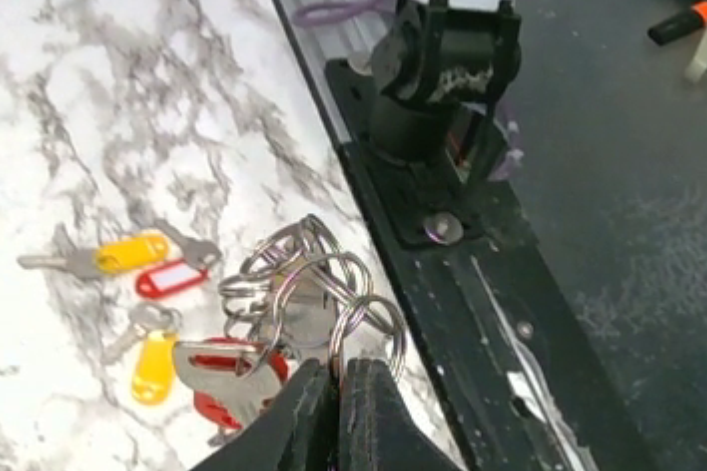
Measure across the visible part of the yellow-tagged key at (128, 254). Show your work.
Physical size: about 4.7 cm
Opposite edges: (96, 263), (168, 245)
Size in pixels = sqrt((168 - 96)^2 + (263 - 245)^2) = 74 px
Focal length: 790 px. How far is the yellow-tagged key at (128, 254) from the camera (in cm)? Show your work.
Depth = focal length * physical size / size in pixels = 790 * 4.7 / 74 = 50.2 cm
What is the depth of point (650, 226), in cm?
65.6
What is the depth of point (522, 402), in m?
0.522
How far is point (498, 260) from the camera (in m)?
0.588
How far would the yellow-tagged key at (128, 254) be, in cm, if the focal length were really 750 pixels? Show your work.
Depth = focal length * physical size / size in pixels = 750 * 4.7 / 74 = 47.6 cm
